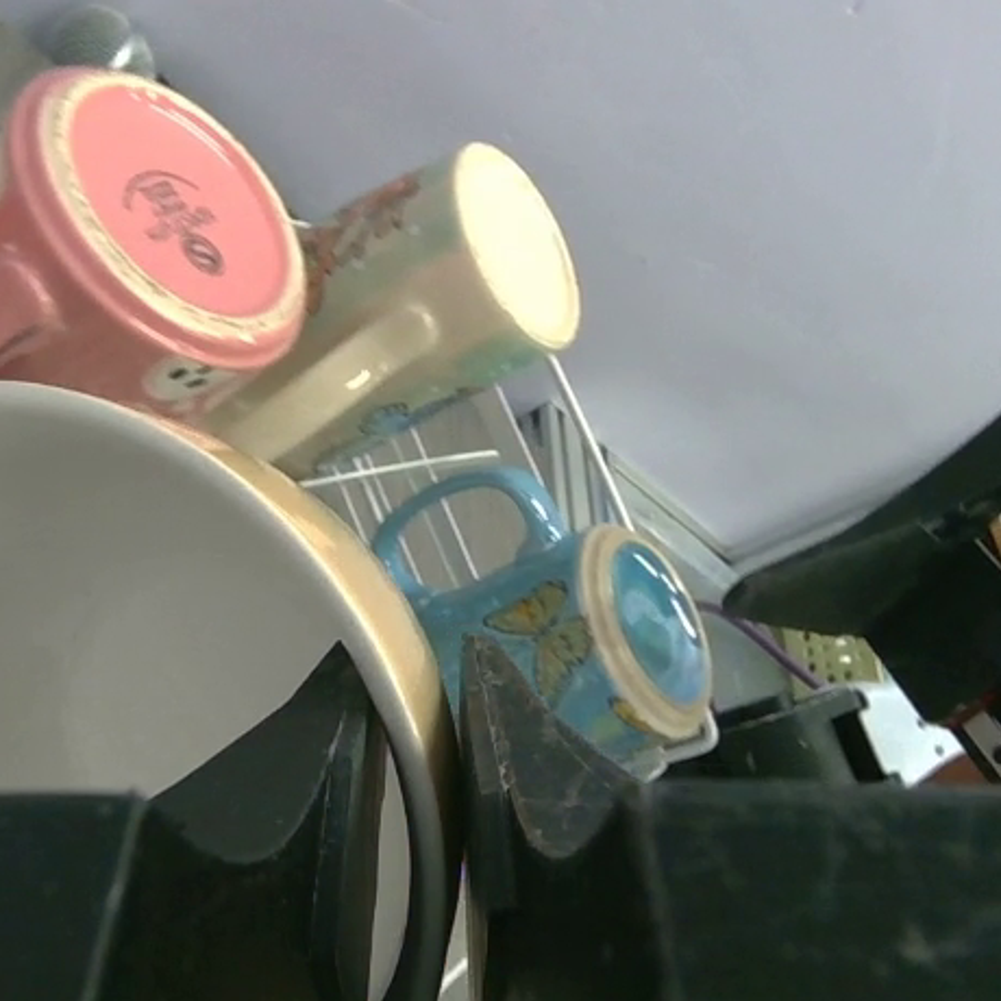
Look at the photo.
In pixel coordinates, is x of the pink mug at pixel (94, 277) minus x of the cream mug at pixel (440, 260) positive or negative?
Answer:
negative
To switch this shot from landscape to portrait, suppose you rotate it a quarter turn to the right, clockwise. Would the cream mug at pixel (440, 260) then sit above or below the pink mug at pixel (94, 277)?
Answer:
below
